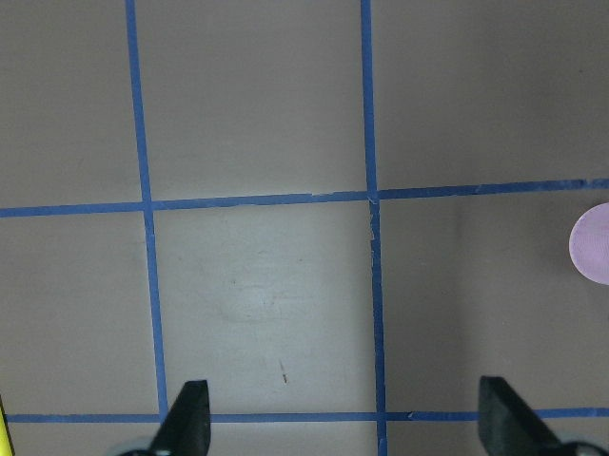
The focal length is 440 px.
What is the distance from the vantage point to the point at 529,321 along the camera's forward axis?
0.456m

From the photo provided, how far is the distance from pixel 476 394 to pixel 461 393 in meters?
0.015

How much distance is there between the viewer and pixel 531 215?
44.5 cm

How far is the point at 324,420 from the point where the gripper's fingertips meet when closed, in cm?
35.8

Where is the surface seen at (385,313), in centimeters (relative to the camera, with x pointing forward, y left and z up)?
(46.7, -8.3, -8.8)

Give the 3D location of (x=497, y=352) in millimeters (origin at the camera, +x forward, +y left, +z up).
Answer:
(462, -199, -129)

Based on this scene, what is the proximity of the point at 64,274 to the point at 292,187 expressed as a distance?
27.4cm

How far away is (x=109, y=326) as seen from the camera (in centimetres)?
49.3

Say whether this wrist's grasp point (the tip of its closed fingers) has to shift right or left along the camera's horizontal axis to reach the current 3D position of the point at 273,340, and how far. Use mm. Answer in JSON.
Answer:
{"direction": "left", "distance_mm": 49}

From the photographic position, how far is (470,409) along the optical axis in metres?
0.470

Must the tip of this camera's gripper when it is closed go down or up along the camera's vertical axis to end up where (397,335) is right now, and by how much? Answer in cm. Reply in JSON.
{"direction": "down", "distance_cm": 5.5}

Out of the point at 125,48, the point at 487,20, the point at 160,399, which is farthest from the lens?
the point at 160,399

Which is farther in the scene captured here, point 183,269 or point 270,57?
point 183,269

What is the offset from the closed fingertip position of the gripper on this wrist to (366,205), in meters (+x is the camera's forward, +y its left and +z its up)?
(0.297, -0.049, 0.083)

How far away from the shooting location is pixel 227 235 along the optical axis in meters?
0.472

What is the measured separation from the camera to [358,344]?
473mm

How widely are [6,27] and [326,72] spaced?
34.8cm

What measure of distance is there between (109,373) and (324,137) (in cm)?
35.6

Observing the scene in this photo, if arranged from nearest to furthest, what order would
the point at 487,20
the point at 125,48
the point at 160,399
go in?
1. the point at 487,20
2. the point at 125,48
3. the point at 160,399

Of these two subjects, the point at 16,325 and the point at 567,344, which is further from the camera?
the point at 16,325

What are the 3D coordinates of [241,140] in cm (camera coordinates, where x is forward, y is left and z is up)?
(46.1, 6.9, 9.4)

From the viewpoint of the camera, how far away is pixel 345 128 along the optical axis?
17.76 inches

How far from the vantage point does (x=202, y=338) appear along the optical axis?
0.486 metres

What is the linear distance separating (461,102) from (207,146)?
26.3 centimetres

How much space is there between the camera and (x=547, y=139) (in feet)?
1.432

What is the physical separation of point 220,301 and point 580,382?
1.275 ft

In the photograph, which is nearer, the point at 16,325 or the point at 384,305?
the point at 384,305
